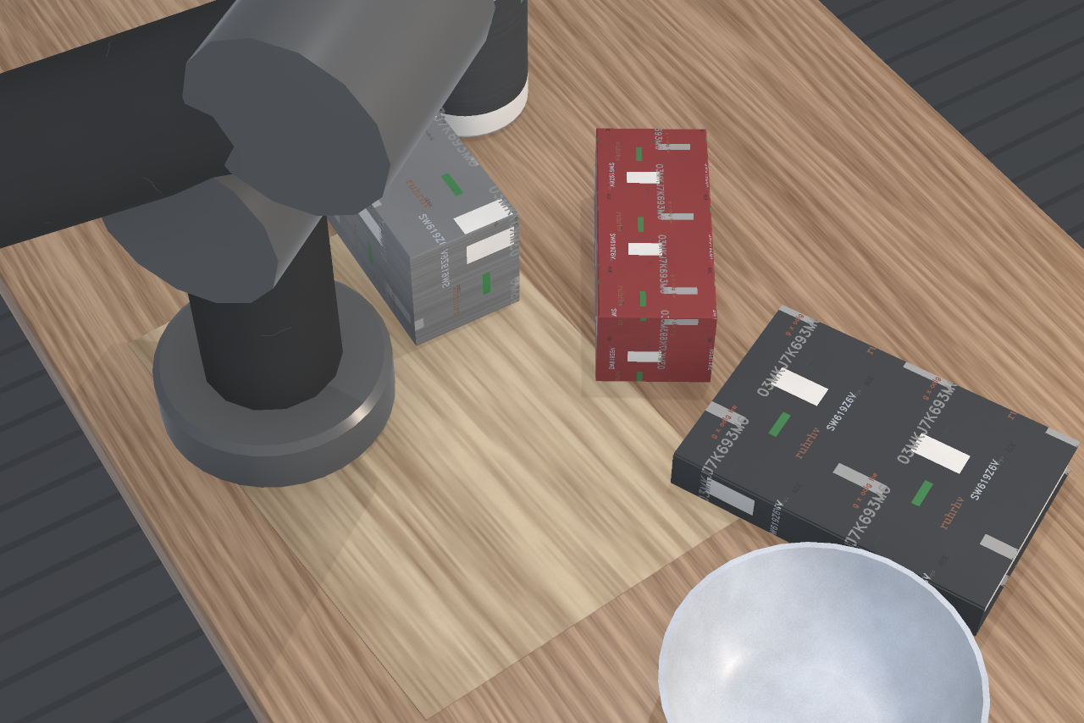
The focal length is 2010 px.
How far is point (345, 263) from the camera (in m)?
1.132
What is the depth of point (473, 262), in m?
1.068
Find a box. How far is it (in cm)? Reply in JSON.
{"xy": [653, 256], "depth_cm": 106.2}
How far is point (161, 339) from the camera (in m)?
1.055
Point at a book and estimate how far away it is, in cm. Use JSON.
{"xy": [875, 460], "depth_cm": 101.6}
